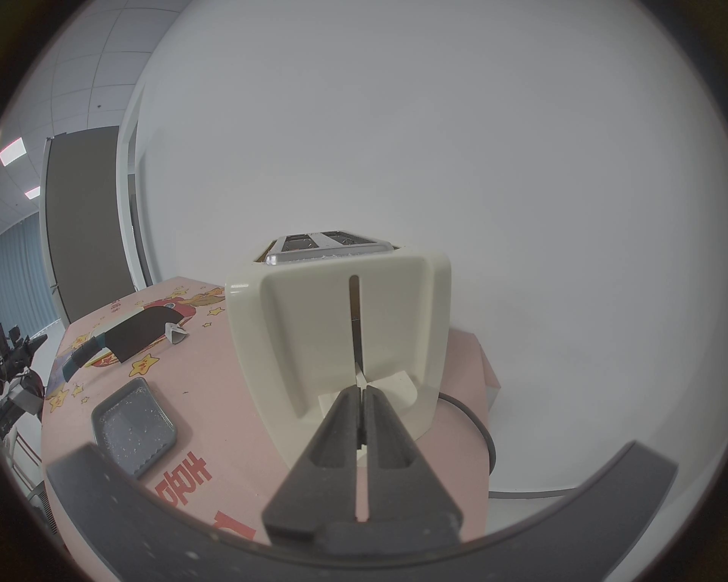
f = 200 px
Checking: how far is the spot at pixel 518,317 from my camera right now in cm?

25.8

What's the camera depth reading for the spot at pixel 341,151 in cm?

26.6

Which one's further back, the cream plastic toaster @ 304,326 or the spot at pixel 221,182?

spot at pixel 221,182

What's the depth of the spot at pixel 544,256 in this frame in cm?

21.6

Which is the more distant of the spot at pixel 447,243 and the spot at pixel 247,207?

spot at pixel 247,207

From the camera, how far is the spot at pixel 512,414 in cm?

30.5

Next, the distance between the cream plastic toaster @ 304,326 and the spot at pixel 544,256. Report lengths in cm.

31.8

